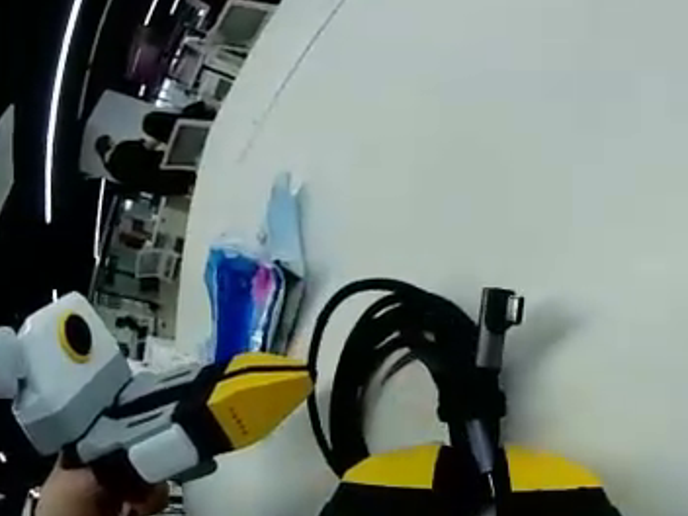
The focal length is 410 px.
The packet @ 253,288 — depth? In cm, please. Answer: 30.7
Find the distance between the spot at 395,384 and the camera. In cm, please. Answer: 17.0
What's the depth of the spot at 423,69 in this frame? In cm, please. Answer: 21.2
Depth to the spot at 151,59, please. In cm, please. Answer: 311.0
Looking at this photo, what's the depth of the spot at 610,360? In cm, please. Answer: 9.2
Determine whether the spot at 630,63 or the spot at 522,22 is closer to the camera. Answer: spot at 630,63
